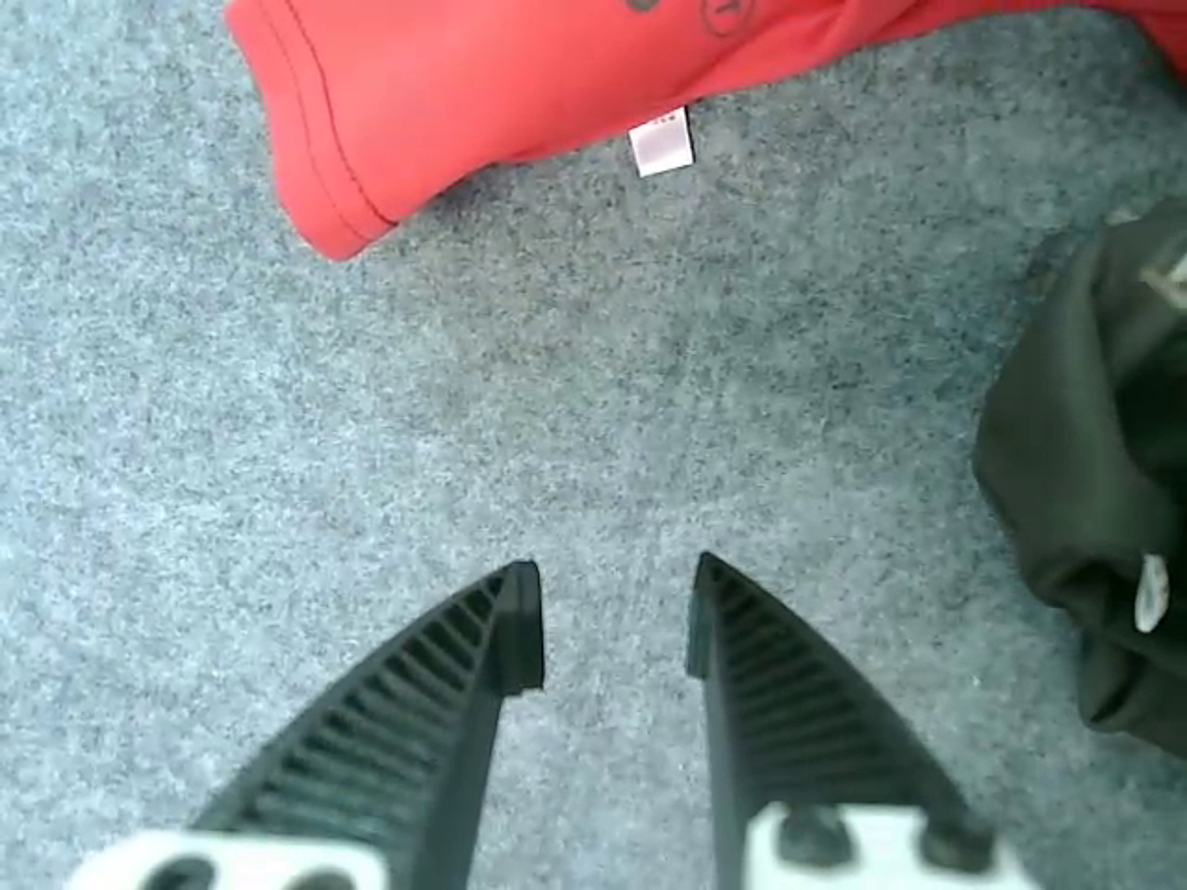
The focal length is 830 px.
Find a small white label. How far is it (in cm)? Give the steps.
Pixel: (661, 143)
Endpoints: (633, 149), (691, 135)
Span in pixels = √((691 − 633)² + (149 − 135)²) = 60 px
Actual span ≈ 1.5 cm
Depth = focal length × actual span / span in pixels = 830 × 1.5 / 60 = 20.8 cm
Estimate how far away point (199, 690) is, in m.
0.24
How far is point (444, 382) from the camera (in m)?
0.23
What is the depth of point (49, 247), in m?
0.23
